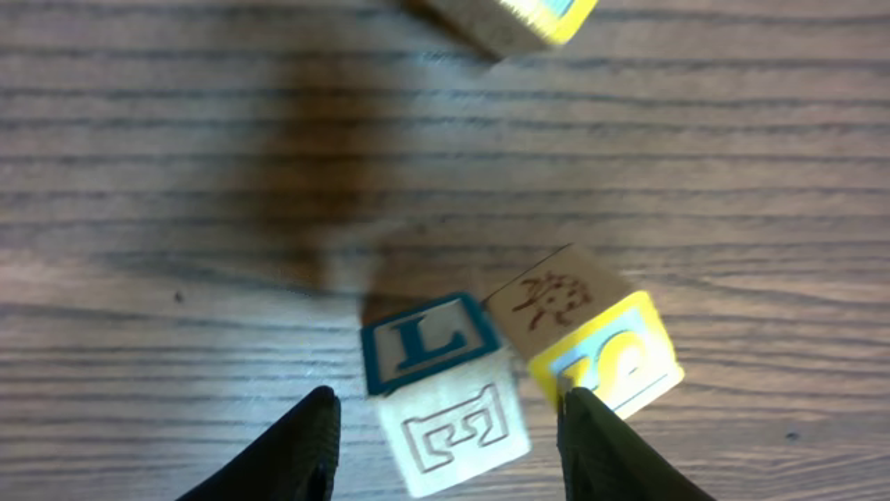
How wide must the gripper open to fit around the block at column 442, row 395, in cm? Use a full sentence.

The real width of the block at column 442, row 395 is roughly 2.8 centimeters.

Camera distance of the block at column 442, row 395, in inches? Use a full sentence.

The block at column 442, row 395 lies at roughly 3.6 inches from the camera.

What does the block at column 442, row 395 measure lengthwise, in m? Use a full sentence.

The true length of the block at column 442, row 395, not its pixel size, is 0.040 meters.

